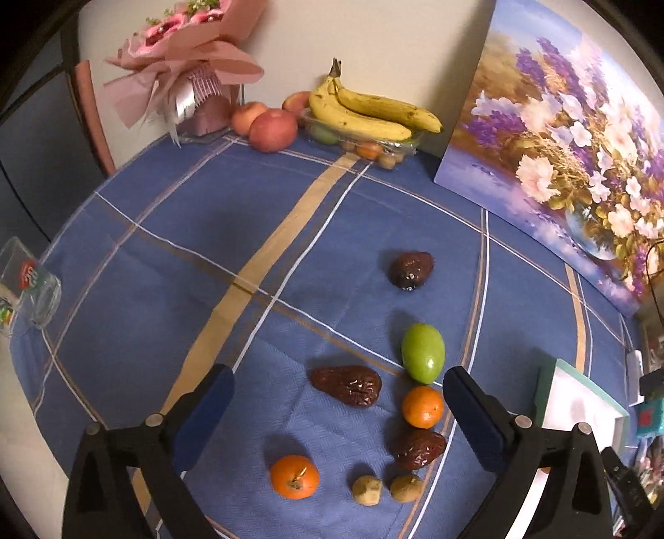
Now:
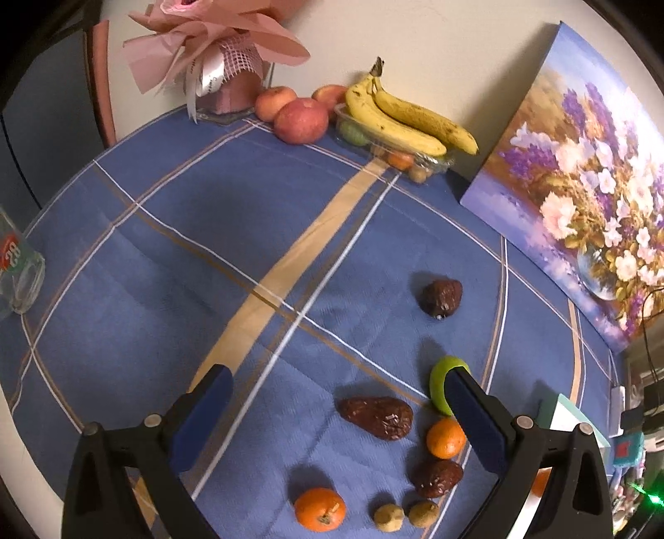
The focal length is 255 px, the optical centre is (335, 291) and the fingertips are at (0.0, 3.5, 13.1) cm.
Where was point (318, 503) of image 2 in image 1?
[288, 468]
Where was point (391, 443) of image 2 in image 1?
[364, 411]
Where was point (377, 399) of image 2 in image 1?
[344, 367]
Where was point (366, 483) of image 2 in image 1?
[342, 453]
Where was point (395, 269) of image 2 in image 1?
[363, 249]
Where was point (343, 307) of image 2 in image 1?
[313, 289]
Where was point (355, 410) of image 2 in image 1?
[321, 377]
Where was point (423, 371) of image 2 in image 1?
[396, 342]
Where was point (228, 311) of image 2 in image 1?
[212, 302]
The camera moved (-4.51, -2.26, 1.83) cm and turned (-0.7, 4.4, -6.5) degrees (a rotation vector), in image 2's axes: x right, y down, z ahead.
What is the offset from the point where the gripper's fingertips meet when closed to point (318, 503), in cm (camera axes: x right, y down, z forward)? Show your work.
Same point in image 1: (288, 468)
Lens distortion: too large to triangulate
Depth by eye ≈ 12.1 cm
Right of the camera ≈ -1.1 cm
Down from the camera ≈ 13.6 cm
From the fingertips = (right, down, depth) - fingertips = (-1.1, 13.6, 12.1) - (0.0, 3.5, 13.1) = (-1.1, 10.1, -1.0) cm
Between the fingers? no
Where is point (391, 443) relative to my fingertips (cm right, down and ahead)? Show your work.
Same point in image 1: (364, 411)
Lens distortion: too large to triangulate
Depth by eye ≈ 17.3 cm
Right of the camera ≈ 4.4 cm
Down from the camera ≈ 12.0 cm
From the fingertips = (right, down, depth) - fingertips = (4.4, 12.0, 17.3) - (0.0, 3.5, 13.1) = (4.4, 8.5, 4.2) cm
Between the fingers? no
